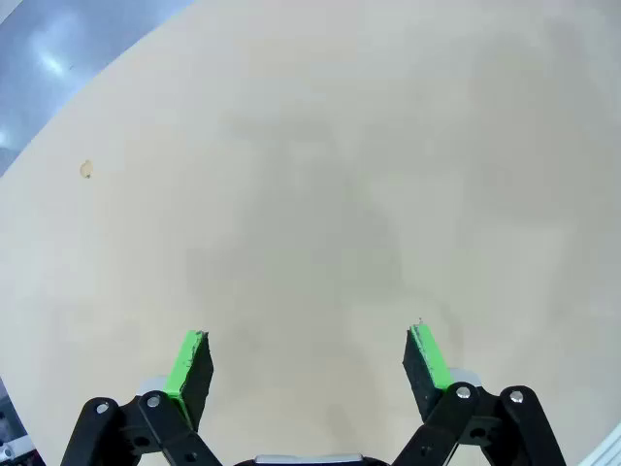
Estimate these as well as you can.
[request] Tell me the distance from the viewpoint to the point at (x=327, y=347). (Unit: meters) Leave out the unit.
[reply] 0.243
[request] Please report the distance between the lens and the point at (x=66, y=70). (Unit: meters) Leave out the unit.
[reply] 1.363
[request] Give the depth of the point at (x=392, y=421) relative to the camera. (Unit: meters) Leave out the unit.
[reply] 0.232
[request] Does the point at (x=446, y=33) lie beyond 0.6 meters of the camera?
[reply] Nope.
